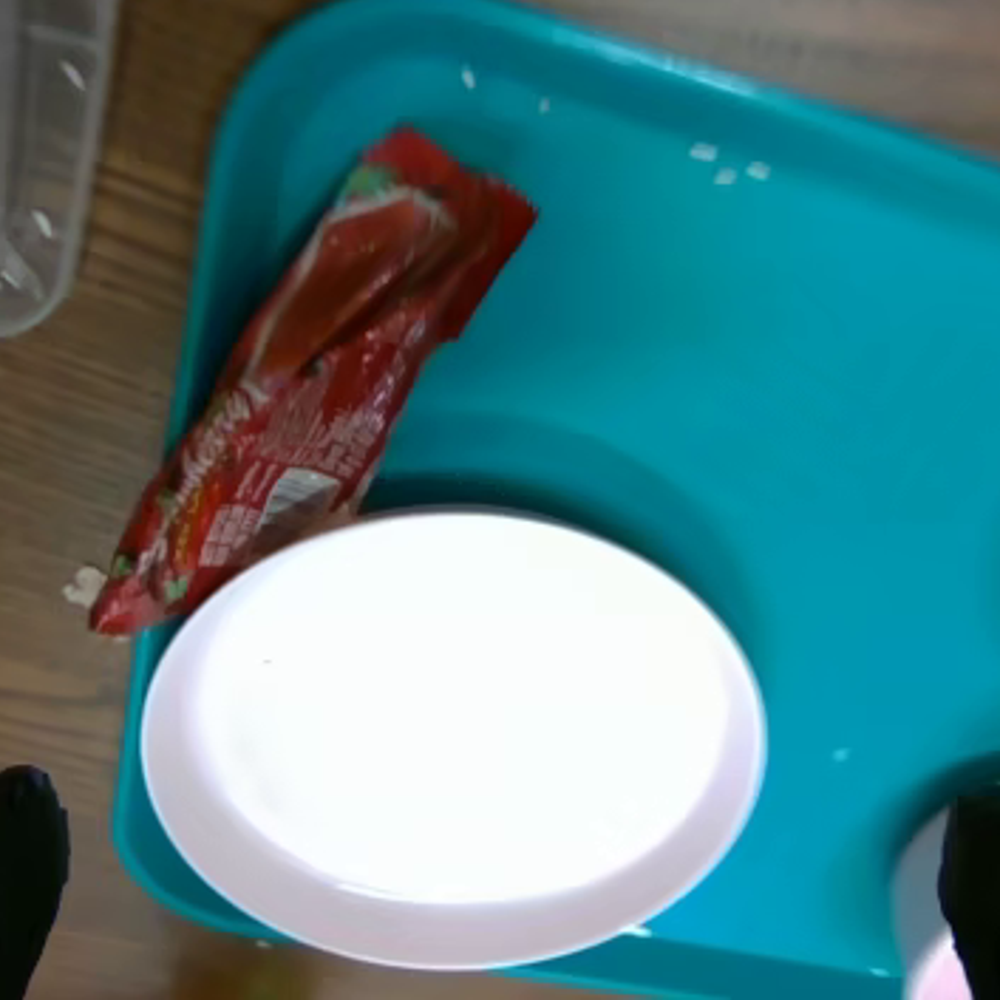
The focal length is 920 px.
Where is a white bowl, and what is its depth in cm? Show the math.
Location: (451, 740)
Opposite edges: (143, 740), (763, 740)
Size in pixels = 763 - 143 = 620 px
Physical size ~ 18.8 cm
Depth = focal length * physical size / size in pixels = 920 * 18.8 / 620 = 27.9 cm
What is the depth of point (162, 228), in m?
0.22
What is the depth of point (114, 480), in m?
0.25
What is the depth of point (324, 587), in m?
0.26
